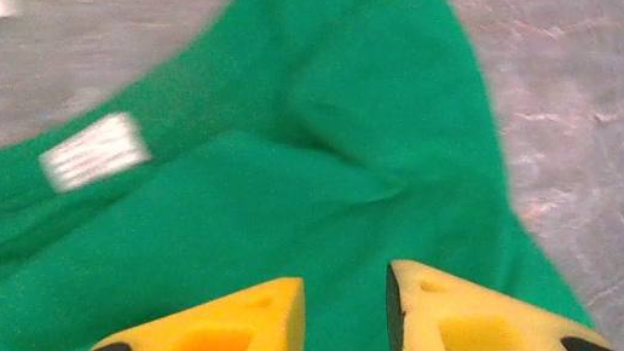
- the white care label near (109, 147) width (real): 2.0 centimetres
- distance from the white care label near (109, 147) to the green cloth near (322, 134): 8.2 centimetres
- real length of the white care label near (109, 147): 3.8 centimetres
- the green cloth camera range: 18.6 centimetres
